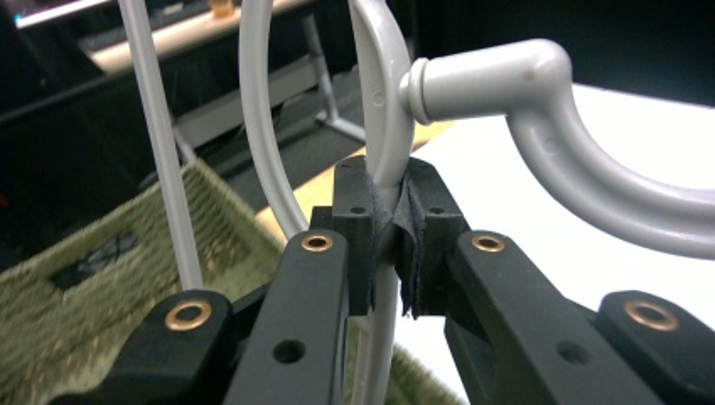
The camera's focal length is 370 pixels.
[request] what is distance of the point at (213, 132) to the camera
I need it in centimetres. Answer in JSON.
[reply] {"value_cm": 182.4}
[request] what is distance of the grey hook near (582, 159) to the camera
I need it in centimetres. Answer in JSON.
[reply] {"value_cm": 7.9}
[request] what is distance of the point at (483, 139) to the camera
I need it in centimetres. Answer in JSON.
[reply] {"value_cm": 52.0}
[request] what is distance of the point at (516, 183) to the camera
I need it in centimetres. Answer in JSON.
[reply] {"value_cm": 43.5}
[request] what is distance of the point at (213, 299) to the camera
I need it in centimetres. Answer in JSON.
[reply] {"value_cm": 6.4}
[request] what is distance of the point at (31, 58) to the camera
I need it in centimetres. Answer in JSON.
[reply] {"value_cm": 95.8}
